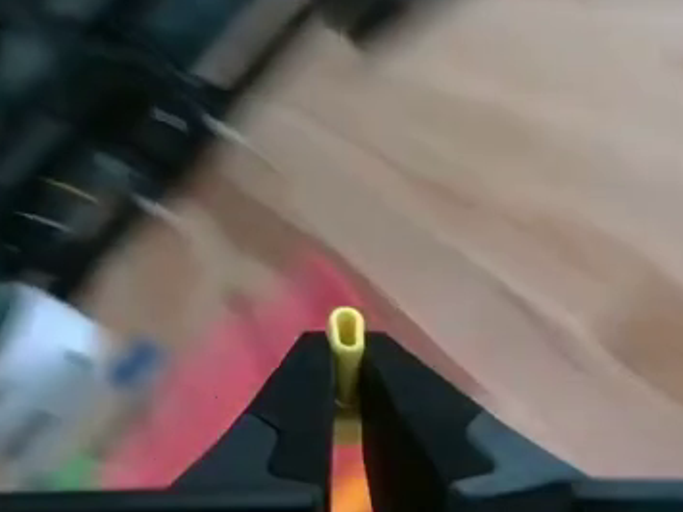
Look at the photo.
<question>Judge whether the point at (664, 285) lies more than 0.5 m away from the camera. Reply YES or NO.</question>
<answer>NO.</answer>
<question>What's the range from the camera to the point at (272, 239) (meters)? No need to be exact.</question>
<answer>0.46 m.</answer>
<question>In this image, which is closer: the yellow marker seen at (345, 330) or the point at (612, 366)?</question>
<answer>The yellow marker seen at (345, 330).</answer>
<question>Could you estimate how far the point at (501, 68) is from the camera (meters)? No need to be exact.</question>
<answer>0.41 m.</answer>
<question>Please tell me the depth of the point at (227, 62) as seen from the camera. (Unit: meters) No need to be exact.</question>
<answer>0.71 m.</answer>
